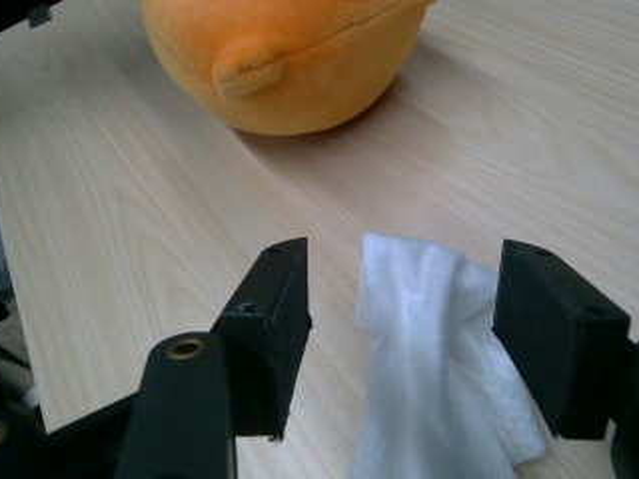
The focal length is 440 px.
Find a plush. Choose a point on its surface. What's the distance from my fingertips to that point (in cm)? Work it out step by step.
Where the fingertips would meet: at (395, 264), depth ~ 11.2 cm
Plush: at (286, 64), depth ~ 17.5 cm
Ahead = object depth - fingertip depth = 17.5 - 11.2 = 6.3 cm
Right of the fingertips ~ -3.9 cm
Down from the fingertips ~ -7.7 cm
Total distance = sqrt(ahead**2 + right**2 + down**2) = sqrt(6.3**2 + (-3.9)**2 + (-7.7)**2) = 10.7 cm
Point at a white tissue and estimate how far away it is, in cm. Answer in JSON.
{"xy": [450, 426], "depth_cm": 12.6}
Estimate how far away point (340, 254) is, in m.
0.189
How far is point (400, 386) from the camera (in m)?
0.132
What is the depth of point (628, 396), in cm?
6.5
